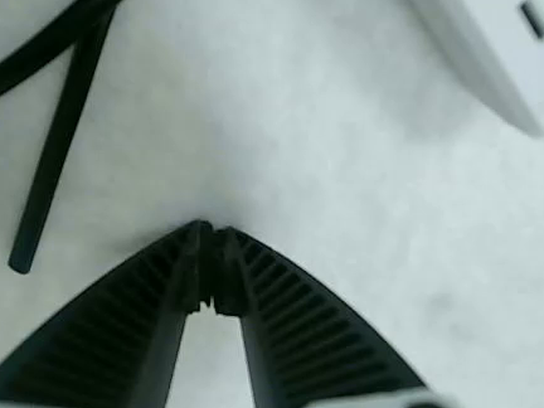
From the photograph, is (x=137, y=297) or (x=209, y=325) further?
(x=209, y=325)

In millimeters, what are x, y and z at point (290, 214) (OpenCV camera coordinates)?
(4, 2, 128)

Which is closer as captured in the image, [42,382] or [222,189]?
[42,382]

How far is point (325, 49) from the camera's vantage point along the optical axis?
0.11m

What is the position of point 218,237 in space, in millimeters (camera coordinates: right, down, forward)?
(-12, 7, 124)

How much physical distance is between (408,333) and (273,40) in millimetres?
78

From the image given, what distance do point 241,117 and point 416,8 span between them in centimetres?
4.0

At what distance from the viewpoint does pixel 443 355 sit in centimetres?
14.7

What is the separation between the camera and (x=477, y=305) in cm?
14.1

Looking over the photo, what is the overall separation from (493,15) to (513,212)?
0.06m

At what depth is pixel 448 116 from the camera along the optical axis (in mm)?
121

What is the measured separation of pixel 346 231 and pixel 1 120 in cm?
7.8

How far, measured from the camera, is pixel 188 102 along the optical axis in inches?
4.52

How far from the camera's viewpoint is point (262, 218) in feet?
0.42

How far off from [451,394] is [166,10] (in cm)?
11.6

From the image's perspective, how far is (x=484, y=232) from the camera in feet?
0.44

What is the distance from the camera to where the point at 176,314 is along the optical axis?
4.14 inches

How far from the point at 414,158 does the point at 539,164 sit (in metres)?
0.03

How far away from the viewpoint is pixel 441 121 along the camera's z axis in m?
0.12

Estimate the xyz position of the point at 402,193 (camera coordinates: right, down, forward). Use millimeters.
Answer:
(28, -2, 127)
